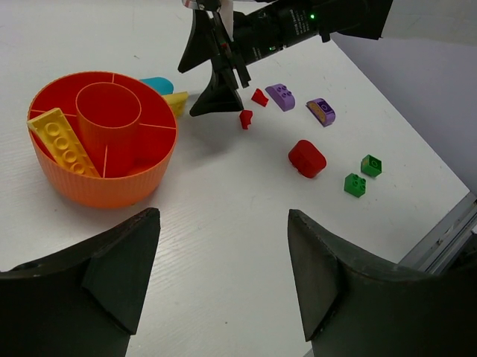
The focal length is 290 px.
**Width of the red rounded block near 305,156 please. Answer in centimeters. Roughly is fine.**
6 cm

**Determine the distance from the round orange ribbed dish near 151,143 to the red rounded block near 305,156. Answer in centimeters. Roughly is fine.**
26 cm

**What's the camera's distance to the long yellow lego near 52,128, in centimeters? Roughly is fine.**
29 cm

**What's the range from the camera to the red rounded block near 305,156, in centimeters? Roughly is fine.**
49 cm

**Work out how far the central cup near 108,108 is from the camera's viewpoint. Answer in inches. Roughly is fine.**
13 in

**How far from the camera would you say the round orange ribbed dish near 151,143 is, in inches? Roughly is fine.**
14 in

